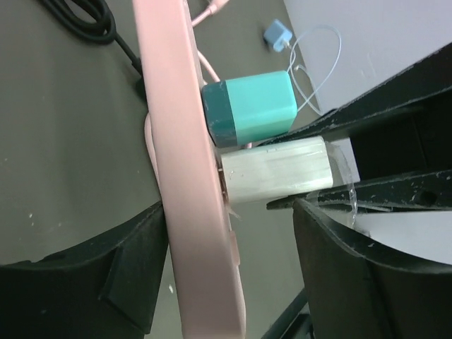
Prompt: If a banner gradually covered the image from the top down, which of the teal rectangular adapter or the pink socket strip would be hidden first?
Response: The teal rectangular adapter

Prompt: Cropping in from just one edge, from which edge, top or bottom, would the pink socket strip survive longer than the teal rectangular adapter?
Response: Top

